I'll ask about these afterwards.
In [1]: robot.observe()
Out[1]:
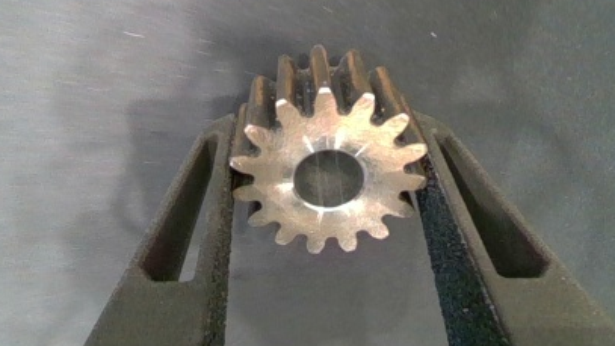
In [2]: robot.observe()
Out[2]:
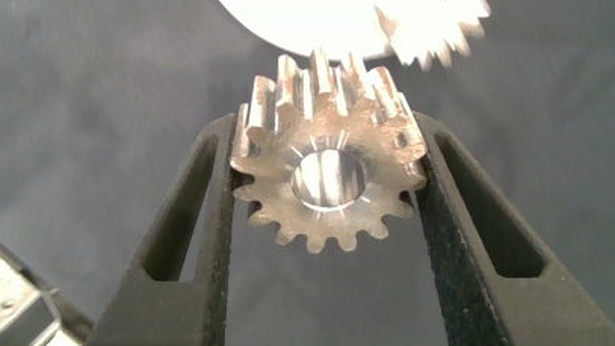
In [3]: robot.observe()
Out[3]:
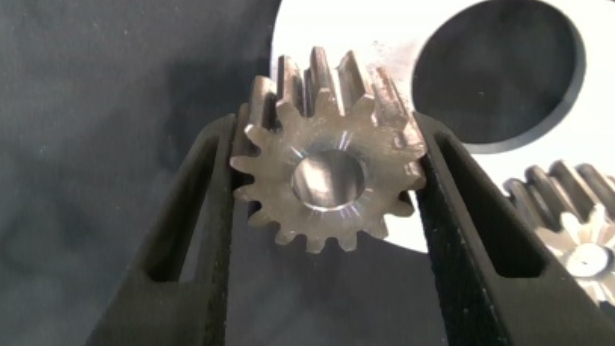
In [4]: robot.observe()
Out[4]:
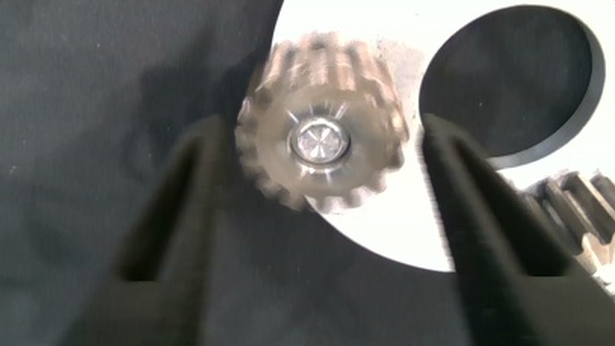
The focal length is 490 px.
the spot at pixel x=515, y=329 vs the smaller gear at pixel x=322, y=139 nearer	The spot at pixel x=515, y=329
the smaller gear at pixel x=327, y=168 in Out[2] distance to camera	4.3 in
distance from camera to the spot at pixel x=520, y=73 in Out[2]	8.8 in
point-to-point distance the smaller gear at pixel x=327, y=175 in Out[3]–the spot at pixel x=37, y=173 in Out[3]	5.3 in
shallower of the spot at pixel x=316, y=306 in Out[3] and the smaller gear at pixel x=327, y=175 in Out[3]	The smaller gear at pixel x=327, y=175 in Out[3]
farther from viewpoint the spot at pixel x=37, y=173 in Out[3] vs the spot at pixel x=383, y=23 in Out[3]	The spot at pixel x=37, y=173 in Out[3]
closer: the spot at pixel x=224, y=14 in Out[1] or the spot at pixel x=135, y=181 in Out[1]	The spot at pixel x=224, y=14 in Out[1]
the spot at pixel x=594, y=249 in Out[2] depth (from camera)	10.4 in
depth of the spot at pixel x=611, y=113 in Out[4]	5.7 in
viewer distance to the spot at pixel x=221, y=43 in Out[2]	8.9 in
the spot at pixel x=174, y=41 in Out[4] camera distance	5.5 in
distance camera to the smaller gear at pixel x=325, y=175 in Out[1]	4.2 in
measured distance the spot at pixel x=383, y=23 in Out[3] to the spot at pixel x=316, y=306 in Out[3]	4.9 in
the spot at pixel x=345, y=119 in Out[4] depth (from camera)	4.2 in
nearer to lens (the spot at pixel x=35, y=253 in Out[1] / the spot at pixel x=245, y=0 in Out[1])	The spot at pixel x=245, y=0 in Out[1]
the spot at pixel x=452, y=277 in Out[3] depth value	3.6 in
